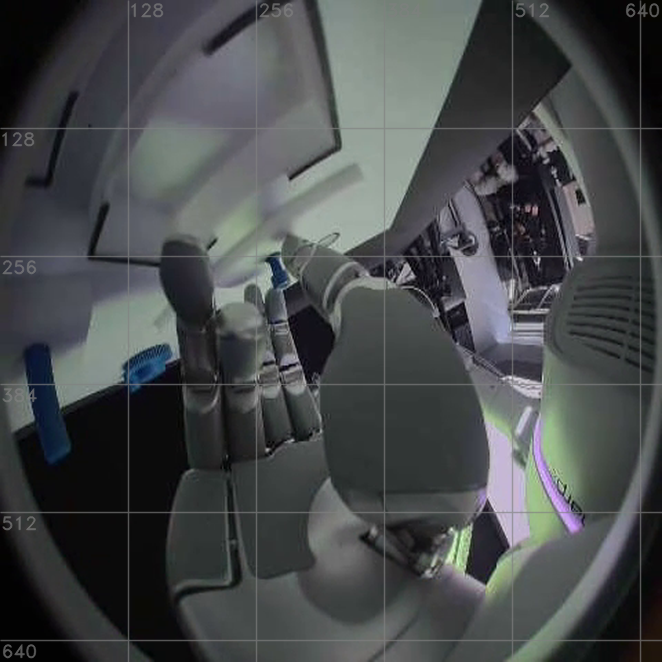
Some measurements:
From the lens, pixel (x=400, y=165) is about 10 cm away.
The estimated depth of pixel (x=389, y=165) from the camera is 10 cm.
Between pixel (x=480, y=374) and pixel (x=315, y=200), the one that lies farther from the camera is pixel (x=480, y=374).
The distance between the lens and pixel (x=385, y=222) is 22 cm.
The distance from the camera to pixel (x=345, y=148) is 7 cm.
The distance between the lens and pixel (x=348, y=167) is 9 cm.
